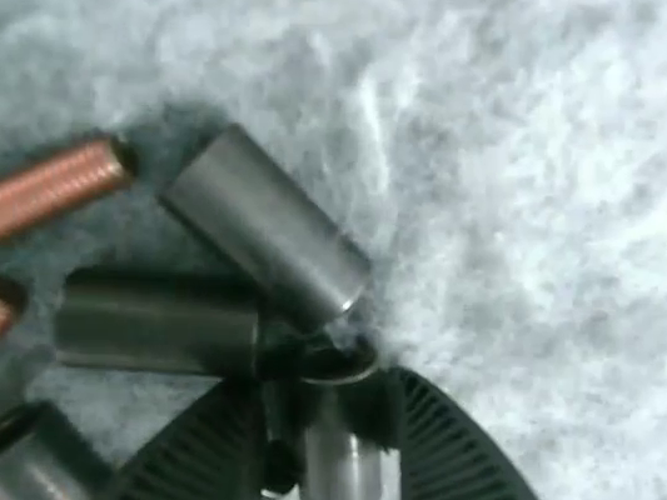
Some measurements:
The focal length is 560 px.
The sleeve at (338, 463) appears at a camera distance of 4.5 in.
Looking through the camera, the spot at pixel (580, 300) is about 4.5 in away.
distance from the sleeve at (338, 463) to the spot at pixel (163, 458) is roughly 1.5 in
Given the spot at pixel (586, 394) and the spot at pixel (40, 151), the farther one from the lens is the spot at pixel (586, 394).
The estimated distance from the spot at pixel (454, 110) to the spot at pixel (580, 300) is 1.9 in.
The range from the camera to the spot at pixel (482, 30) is 3.6 in.
